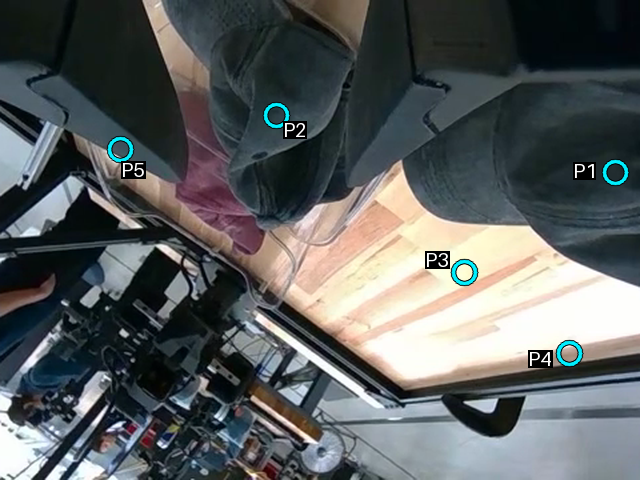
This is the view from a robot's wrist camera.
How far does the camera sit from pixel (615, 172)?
From the lens, pixel (615, 172) is about 0.25 m away.
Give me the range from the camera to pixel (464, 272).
Pixel (464, 272) lies at roughly 0.48 m from the camera.
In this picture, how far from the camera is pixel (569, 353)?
The depth of pixel (569, 353) is 0.49 m.
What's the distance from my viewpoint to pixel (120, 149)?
The photo places pixel (120, 149) at a depth of 0.08 m.
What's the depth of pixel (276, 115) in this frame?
Pixel (276, 115) appears at a camera distance of 0.24 m.
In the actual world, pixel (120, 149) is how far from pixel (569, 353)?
The 3D distance between pixel (120, 149) and pixel (569, 353) comes to 0.54 m.
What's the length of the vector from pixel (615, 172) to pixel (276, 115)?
The vector from pixel (615, 172) to pixel (276, 115) has a length of 0.19 m.
